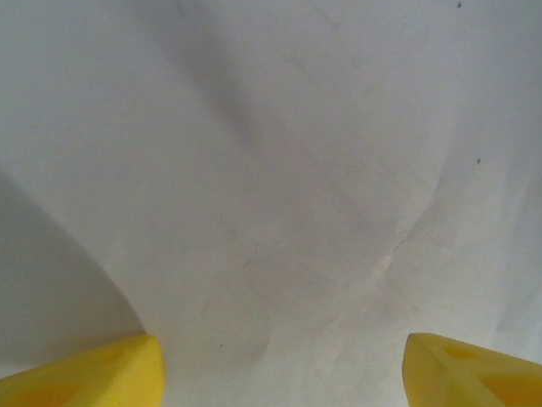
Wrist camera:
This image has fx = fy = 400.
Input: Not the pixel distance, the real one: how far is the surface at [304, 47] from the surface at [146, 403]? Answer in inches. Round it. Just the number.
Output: 3
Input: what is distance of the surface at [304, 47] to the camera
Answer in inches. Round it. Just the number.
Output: 4
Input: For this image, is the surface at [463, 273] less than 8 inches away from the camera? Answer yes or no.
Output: Yes.
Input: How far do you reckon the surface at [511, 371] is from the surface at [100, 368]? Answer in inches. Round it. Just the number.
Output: 3
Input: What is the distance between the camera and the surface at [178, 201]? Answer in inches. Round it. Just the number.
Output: 3
